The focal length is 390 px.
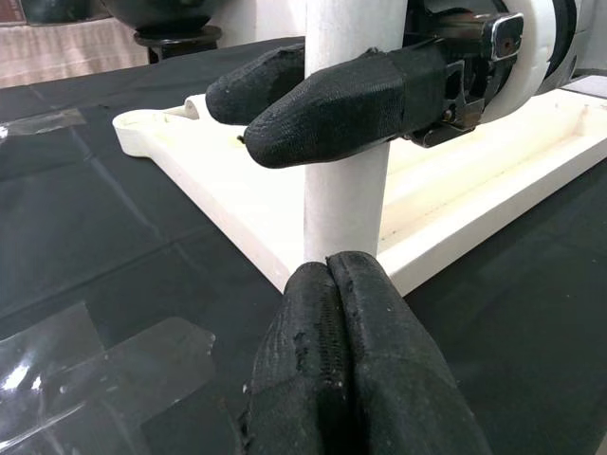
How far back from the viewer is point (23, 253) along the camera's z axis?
0.297m

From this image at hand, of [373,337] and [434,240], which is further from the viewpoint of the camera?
[434,240]

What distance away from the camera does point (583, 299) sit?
27.8cm

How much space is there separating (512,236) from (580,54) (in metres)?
0.192

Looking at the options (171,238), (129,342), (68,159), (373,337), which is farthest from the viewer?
(68,159)

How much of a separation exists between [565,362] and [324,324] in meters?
0.236

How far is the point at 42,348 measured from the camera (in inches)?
9.05

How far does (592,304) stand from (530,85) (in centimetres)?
20.2

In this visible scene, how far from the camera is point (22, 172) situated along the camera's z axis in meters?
0.397

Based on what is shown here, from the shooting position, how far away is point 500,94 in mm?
153

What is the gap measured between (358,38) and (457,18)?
0.038 m

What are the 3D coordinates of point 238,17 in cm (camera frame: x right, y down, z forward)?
(-21.0, -62.5, 112.6)

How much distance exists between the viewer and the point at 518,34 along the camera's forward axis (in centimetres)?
13.2

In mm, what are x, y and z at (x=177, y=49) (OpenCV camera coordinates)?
(-370, -506, 1074)

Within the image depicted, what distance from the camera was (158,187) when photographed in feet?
1.241

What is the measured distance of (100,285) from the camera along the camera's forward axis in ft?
0.894

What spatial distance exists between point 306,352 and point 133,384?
7.56 inches

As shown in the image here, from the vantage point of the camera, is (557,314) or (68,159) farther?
(68,159)

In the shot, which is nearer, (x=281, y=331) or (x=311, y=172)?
(x=281, y=331)

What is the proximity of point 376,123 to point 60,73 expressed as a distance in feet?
4.655

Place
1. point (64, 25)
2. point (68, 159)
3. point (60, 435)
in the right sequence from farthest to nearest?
1. point (64, 25)
2. point (68, 159)
3. point (60, 435)

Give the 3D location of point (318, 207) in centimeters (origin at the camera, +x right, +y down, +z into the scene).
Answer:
(0.4, -0.9, 15.9)

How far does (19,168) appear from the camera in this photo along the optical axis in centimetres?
40.2
